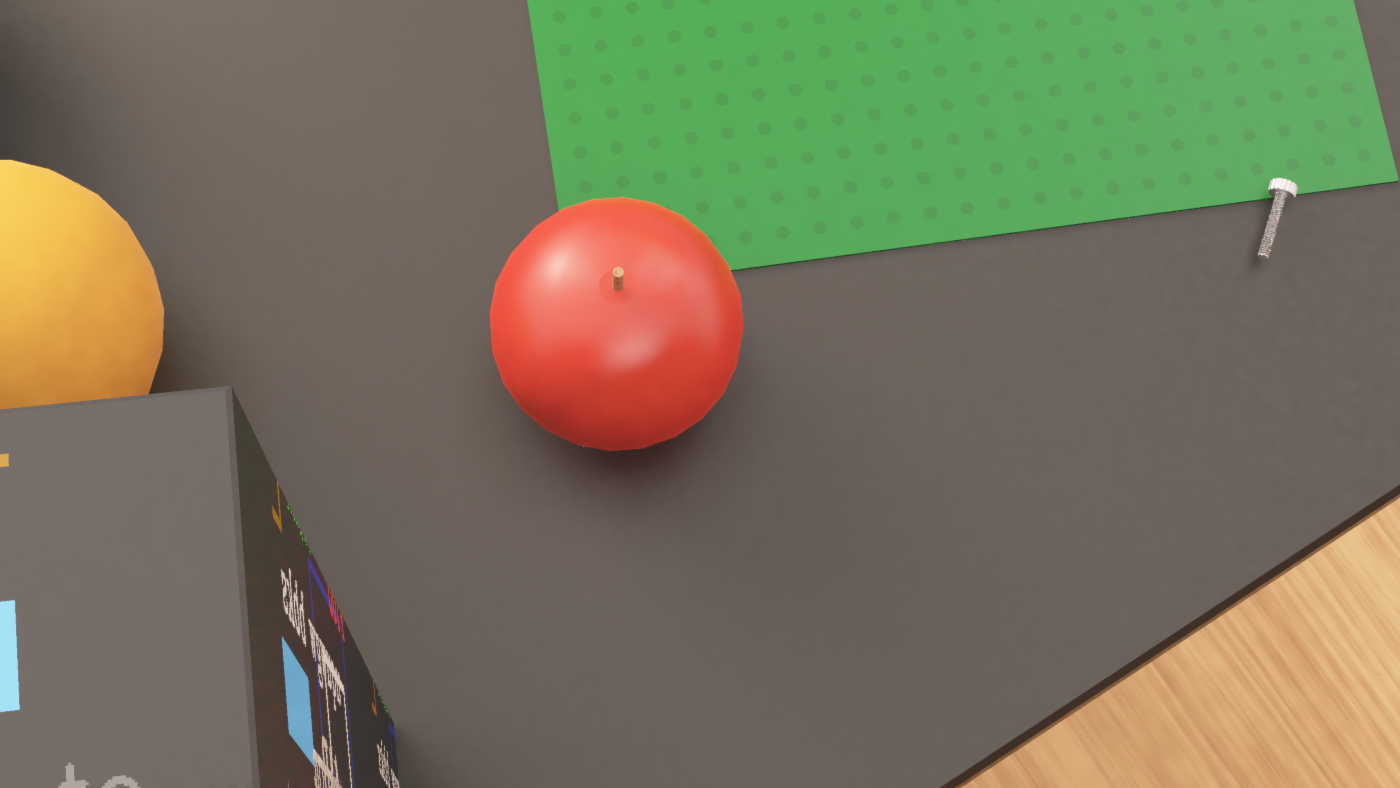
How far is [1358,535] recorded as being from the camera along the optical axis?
1564 millimetres

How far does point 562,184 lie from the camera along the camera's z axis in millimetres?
640

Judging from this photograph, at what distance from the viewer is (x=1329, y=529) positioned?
0.62 meters

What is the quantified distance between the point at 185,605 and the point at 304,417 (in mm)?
304

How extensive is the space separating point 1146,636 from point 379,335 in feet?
0.68

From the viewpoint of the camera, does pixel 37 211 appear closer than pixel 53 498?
No

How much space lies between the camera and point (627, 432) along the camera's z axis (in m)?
0.58

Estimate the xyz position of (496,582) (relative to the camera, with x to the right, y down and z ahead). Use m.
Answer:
(-0.050, 0.047, 0.611)

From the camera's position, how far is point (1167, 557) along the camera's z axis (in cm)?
62.0

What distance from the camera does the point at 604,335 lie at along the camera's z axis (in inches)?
22.49

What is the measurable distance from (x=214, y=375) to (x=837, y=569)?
0.538ft

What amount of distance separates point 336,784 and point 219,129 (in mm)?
264

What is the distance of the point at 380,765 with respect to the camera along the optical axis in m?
0.54

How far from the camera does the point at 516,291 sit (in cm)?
58.2

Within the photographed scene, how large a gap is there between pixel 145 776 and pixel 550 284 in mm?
276

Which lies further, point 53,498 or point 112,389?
point 112,389

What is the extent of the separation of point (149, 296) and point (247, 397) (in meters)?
0.05

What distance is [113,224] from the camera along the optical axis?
57.9 cm

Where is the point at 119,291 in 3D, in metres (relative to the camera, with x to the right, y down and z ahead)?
(-0.134, -0.024, 0.569)

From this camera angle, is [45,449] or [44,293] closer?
[45,449]

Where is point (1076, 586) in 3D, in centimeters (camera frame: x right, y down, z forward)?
(9.4, 4.8, 61.7)
